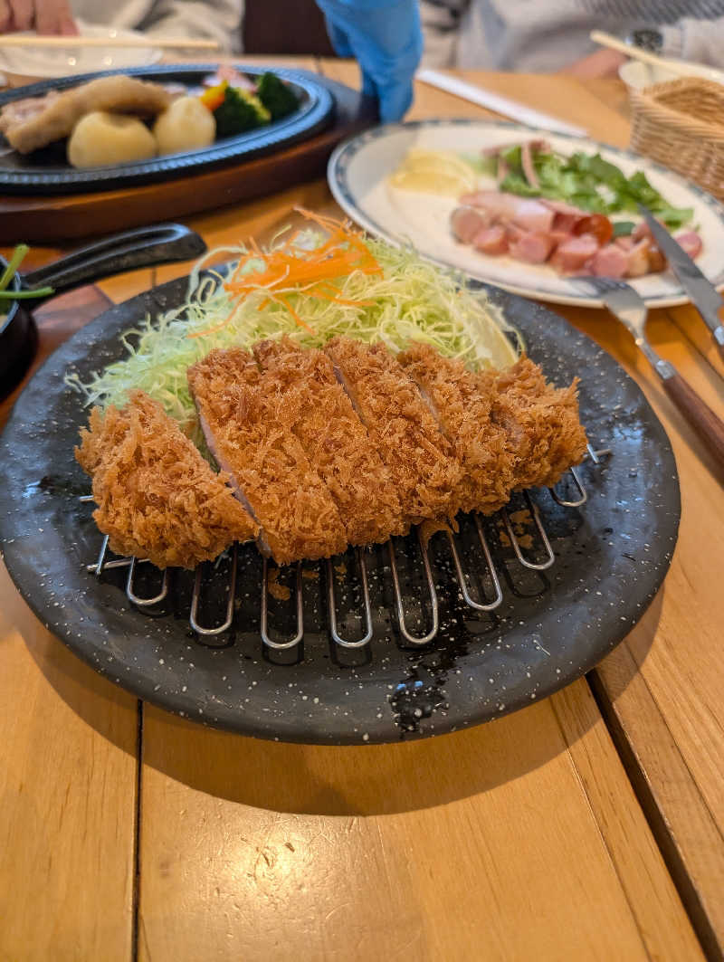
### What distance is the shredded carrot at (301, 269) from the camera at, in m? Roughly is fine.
About 0.37 meters.

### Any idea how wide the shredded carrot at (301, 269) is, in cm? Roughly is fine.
About 6 centimeters.

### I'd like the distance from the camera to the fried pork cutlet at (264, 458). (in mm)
About 293 millimeters.

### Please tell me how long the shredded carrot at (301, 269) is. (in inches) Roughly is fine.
About 4 inches.

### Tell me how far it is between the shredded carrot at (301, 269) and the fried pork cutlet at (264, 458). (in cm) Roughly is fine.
About 12 centimeters.

